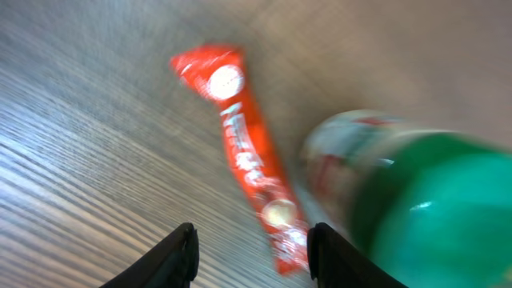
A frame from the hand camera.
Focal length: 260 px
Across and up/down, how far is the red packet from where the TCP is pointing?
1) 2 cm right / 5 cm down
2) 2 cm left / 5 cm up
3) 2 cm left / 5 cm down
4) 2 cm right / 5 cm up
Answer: 2) 2 cm left / 5 cm up
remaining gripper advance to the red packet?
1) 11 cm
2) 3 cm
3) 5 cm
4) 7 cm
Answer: 4) 7 cm
